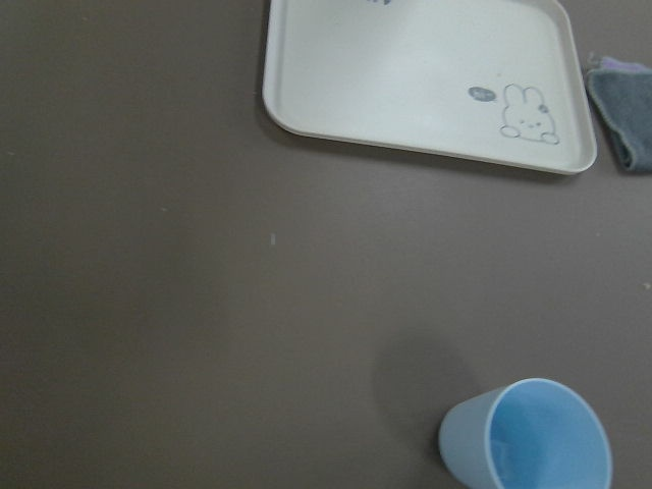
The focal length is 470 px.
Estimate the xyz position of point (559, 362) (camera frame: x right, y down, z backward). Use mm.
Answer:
(178, 88, -362)

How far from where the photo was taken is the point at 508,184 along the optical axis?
40.7 centimetres

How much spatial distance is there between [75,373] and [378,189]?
255 mm

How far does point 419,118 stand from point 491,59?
0.345 feet

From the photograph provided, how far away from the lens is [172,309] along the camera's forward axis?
1.083ft

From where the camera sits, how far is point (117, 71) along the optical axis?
1.255ft

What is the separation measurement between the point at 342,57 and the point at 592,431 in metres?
0.345

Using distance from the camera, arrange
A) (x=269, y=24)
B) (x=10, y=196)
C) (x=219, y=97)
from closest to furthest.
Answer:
1. (x=10, y=196)
2. (x=219, y=97)
3. (x=269, y=24)

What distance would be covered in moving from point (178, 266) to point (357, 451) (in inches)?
7.03

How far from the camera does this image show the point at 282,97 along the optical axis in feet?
1.306

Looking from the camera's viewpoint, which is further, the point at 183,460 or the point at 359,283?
the point at 359,283

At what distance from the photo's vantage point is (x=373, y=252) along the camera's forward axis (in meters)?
0.367

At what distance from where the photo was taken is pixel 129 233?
1.122 feet

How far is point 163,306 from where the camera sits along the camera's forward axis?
33.0 centimetres

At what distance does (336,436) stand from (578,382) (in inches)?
7.48

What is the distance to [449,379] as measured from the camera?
34.5cm

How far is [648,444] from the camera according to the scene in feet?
1.154

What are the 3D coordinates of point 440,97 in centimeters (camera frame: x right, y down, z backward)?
(10.2, -13.4, -42.4)

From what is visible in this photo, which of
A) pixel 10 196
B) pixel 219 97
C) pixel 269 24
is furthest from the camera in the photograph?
pixel 269 24

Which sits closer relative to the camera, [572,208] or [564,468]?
[564,468]

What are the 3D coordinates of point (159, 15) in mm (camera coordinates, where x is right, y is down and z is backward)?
(-144, -199, -406)

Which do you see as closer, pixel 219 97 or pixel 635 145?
pixel 219 97

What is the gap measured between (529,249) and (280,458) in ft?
0.829
